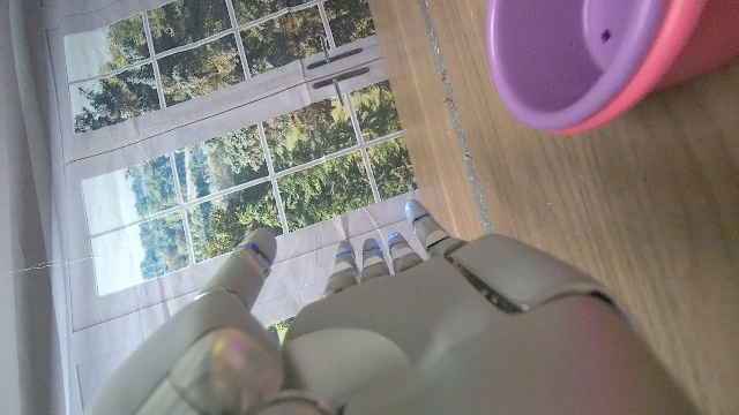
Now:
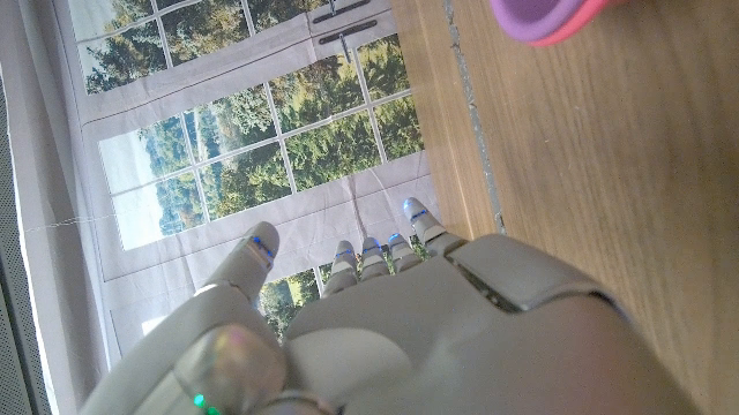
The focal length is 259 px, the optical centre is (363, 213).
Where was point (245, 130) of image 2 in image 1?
[237, 170]
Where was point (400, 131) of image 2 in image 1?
[393, 172]
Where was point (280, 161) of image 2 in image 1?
[271, 201]
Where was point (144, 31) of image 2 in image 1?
[139, 73]
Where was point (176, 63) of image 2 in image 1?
[169, 104]
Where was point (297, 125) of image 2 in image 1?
[290, 164]
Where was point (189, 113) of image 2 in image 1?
[180, 152]
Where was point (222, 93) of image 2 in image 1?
[215, 133]
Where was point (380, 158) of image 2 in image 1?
[373, 197]
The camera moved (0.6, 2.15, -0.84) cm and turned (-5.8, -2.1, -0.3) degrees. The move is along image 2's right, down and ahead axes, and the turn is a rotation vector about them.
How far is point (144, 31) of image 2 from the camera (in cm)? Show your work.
Match in image 1: (139, 73)
Lens distortion: small, but non-square pixels can throw off triangulation
Depth ≈ 57.4 cm
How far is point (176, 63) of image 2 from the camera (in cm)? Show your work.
Match in image 1: (169, 104)
Lens distortion: small, but non-square pixels can throw off triangulation
Depth ≈ 56.5 cm
